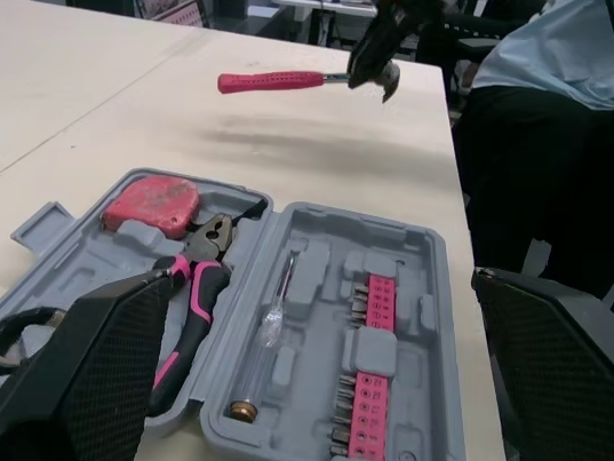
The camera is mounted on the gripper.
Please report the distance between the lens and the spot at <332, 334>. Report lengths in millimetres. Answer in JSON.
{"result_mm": 261}

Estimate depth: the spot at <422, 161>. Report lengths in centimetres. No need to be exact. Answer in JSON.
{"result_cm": 48}

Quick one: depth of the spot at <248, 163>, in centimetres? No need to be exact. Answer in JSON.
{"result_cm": 44}

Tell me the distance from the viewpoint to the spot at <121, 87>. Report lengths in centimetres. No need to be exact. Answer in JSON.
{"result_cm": 55}

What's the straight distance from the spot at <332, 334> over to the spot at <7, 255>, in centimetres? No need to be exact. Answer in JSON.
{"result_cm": 23}

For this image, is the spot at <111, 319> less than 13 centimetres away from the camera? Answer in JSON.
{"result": true}

